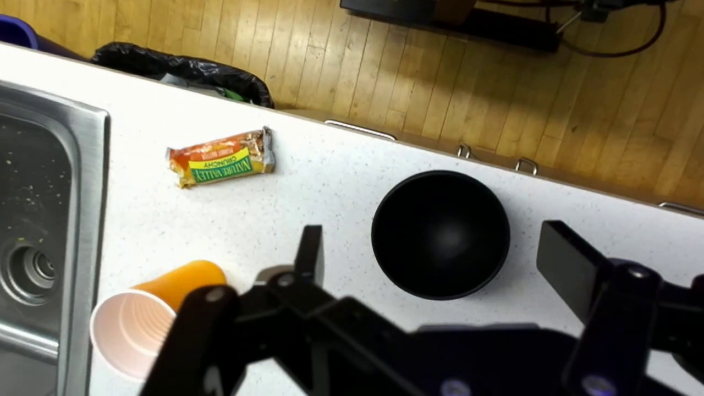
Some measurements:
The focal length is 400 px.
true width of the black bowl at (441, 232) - 13 centimetres.
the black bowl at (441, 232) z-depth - 42 centimetres.
